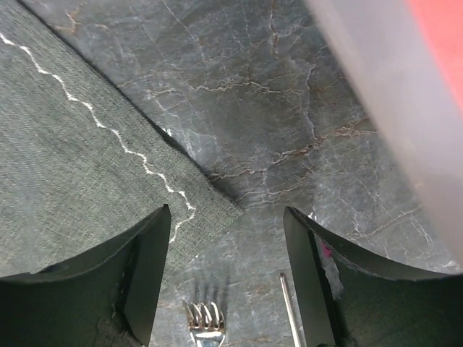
### Approach-axis distance from fingertips to the grey napkin near (87, 168), please. Report lengths in millimetres.
37 millimetres.

### Which way is the silver fork near (206, 322), left or right of the gripper jaws?
Left.

### In which lateral direction, left or right, does the grey napkin near (87, 168) sit relative to the gripper?
Left.

